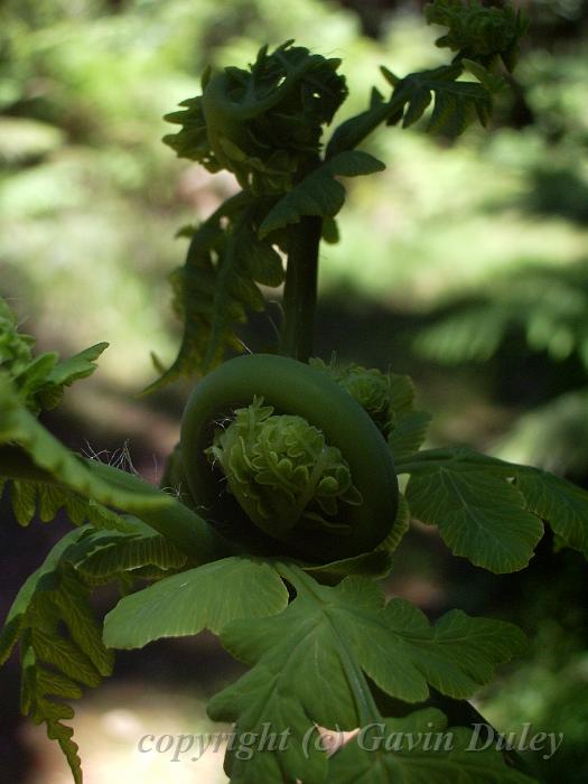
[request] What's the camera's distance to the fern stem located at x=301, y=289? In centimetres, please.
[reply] about 21 cm
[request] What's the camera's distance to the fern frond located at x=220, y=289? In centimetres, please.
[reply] about 22 cm
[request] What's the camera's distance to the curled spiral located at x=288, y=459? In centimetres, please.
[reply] about 17 cm
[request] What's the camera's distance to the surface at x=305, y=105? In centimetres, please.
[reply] about 20 cm
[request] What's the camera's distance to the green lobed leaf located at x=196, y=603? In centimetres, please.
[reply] about 17 cm
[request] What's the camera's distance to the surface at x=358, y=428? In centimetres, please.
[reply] about 18 cm
